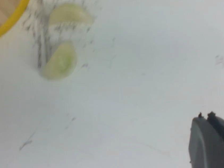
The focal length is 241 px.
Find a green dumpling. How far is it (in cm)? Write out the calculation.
Location: (60, 63)
Edge pixels: (50, 79), (73, 46)
Size in pixels = sqrt((73 - 50)^2 + (79 - 46)^2) = 40 px
True size: about 5.5 cm
Distance from the camera = focal length * true size / size in pixels = 241 * 5.5 / 40 = 33.1 cm
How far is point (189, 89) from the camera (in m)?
0.290
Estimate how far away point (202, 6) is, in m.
0.328
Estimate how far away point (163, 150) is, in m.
0.271
